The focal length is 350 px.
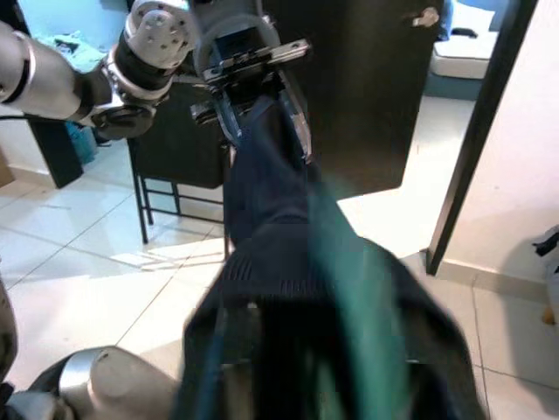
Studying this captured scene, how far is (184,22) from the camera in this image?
29.5 cm

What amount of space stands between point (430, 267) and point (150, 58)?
114.2 centimetres

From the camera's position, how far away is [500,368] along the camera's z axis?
0.997 meters

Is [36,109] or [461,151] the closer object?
[36,109]

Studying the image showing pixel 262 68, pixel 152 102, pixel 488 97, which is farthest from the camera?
pixel 488 97

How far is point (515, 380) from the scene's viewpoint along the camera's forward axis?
972mm

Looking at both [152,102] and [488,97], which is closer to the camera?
[152,102]

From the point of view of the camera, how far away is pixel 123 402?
41.8cm

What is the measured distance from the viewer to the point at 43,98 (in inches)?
12.69

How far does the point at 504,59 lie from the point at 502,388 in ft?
2.837

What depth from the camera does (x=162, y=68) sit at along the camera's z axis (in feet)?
1.128

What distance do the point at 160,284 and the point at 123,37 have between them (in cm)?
108.9

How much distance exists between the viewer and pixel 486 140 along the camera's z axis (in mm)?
958

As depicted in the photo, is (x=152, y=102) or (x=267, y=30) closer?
(x=267, y=30)

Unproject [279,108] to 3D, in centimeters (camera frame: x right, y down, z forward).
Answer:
(0.0, -5.7, 21.5)

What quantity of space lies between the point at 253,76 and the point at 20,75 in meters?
0.209

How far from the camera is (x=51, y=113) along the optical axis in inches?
13.48

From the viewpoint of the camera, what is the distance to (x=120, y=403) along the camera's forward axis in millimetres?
415

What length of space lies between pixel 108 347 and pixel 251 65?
39.2 centimetres

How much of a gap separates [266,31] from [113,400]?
16.85 inches

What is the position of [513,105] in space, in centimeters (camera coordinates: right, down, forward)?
(61.4, -25.4, 92.8)

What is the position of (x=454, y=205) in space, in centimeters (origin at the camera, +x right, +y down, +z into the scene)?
(52.6, 0.7, 106.0)

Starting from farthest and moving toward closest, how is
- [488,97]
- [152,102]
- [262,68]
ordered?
[488,97] → [152,102] → [262,68]
